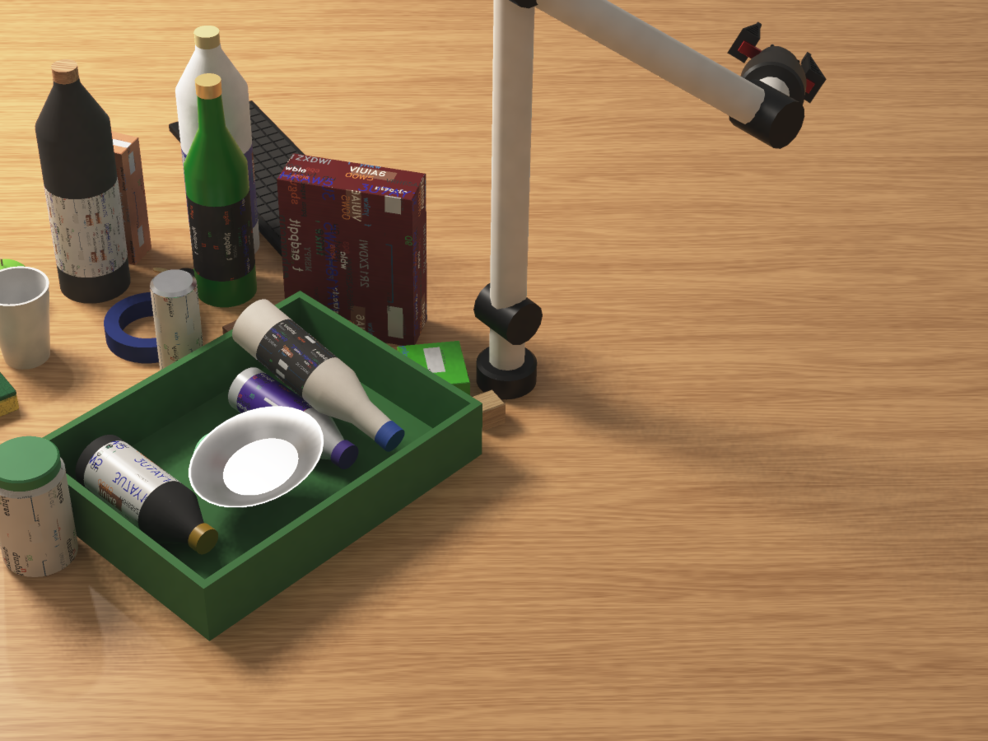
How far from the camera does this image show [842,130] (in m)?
2.704

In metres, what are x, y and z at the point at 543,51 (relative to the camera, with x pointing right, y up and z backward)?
(0.075, 0.483, -2.868)

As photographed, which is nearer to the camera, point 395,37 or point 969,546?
point 969,546

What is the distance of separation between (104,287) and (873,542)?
984 mm

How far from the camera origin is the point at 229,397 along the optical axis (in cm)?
216.7

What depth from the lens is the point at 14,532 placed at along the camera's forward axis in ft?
6.358

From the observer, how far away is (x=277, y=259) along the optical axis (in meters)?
2.436

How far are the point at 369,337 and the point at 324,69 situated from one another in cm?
75.6

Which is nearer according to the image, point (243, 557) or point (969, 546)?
point (243, 557)

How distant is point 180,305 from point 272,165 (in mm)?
466

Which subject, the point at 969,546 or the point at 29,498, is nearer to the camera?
the point at 29,498

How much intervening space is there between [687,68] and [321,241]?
0.515m

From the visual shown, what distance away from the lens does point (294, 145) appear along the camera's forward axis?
262.4cm

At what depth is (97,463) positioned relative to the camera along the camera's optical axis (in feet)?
6.663

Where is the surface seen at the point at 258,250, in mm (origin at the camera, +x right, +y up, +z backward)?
(-305, 155, -2451)

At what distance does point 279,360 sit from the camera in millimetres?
2108

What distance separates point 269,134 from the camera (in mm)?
2641

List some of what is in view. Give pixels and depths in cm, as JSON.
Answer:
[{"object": "cup", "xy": [24, 317], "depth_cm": 219.6}, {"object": "box", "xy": [356, 243], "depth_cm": 222.1}]
